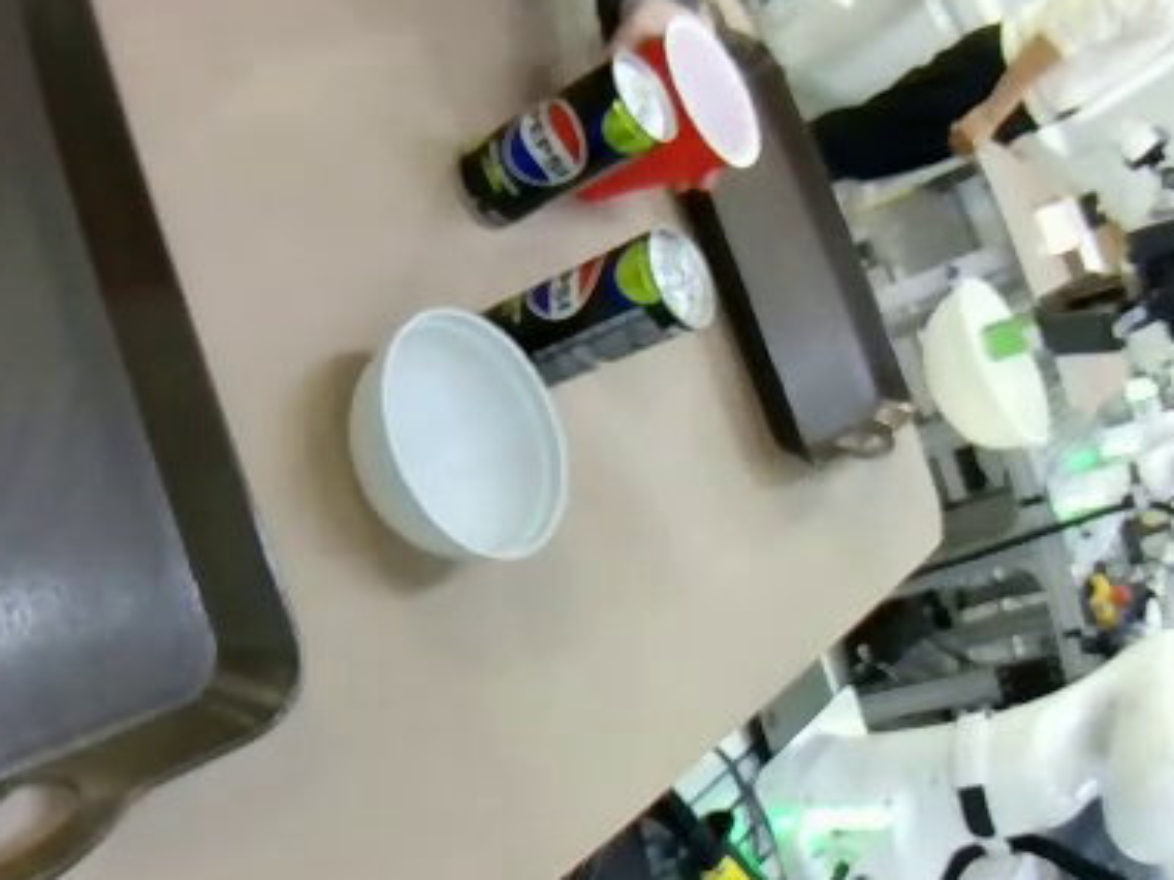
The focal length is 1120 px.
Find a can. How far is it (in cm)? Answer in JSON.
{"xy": [614, 110], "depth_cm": 53.4}
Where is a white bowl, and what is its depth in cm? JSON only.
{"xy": [456, 432], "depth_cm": 53.0}
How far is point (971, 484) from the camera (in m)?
2.52
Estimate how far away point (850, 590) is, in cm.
87.0
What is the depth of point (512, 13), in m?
0.74
